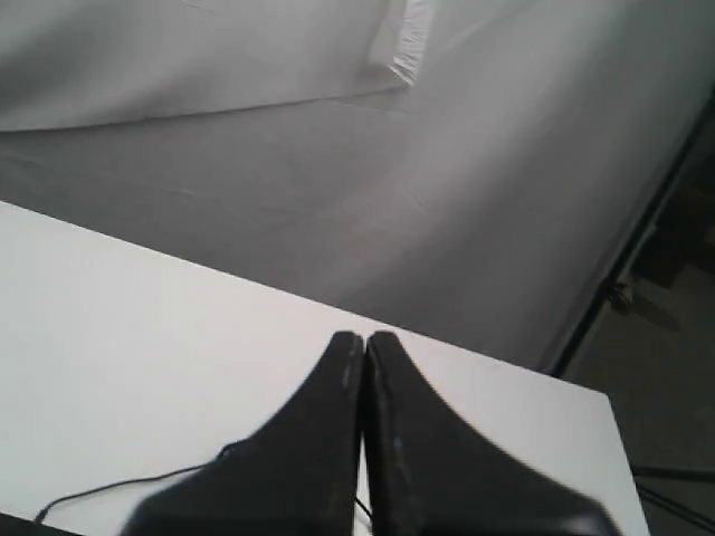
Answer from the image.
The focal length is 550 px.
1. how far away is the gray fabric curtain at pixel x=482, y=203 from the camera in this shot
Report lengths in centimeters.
107.8
